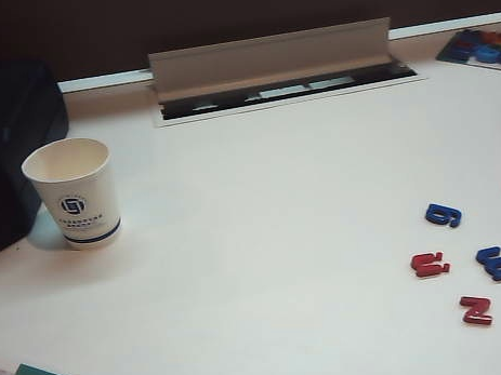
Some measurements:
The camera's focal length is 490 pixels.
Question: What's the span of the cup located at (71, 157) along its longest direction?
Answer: 10 centimetres

